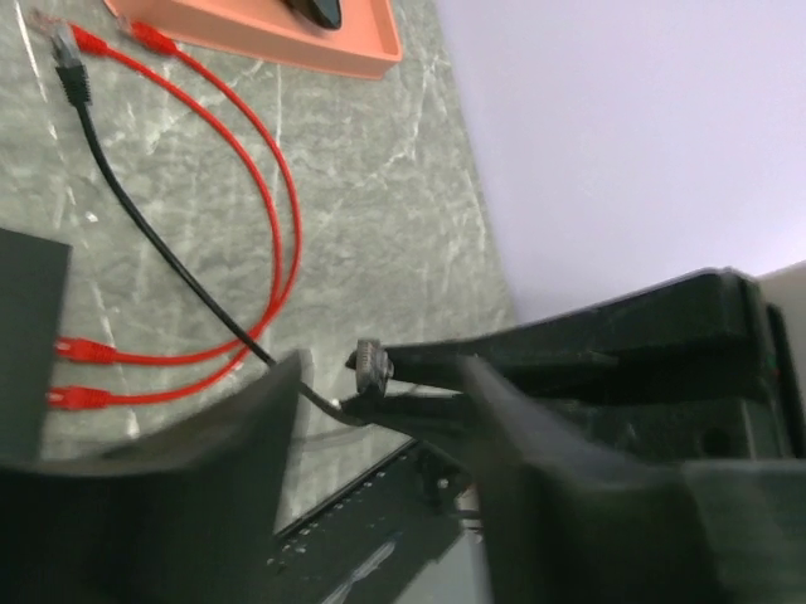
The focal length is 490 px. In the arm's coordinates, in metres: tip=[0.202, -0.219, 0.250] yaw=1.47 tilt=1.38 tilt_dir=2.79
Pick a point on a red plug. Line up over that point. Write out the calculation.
Red plug: pixel (73, 397)
Spot straight below the gripper: (356, 368)
Gap right in the image: about -0.006 m
Gap up in the image: about 0.011 m (measured parallel to the ground, though from here the point appears below the landing spot)
Image right, in the arm's axes = (cos(yaw), sin(yaw)) = (cos(1.47), sin(1.47)) = (0.101, 0.995)
Image up, in the arm's axes = (-sin(yaw), cos(yaw)) = (-0.995, 0.101)
Move = gap right * image right + gap up * image up = -0.006 * (0.101, 0.995) + 0.011 * (-0.995, 0.101) = (-0.012, -0.005) m
New position = tip + move = (0.202, -0.219) + (-0.012, -0.005) = (0.190, -0.224) m
Length of the move = sqrt((-0.012)^2 + (-0.005)^2) = 0.013 m
Lined up before moving (within 0.02 m)? 0.013 < 0.02, so yes
